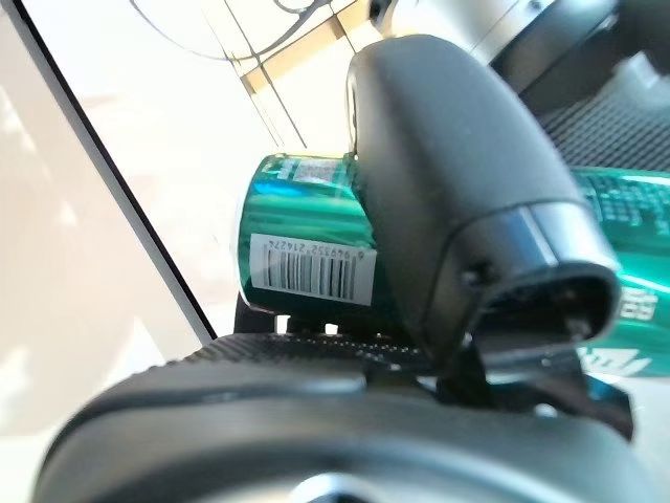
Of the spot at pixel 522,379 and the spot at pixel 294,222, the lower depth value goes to the spot at pixel 522,379.
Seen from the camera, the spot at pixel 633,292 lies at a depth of 69mm.
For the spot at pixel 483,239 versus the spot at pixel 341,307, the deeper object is the spot at pixel 341,307.
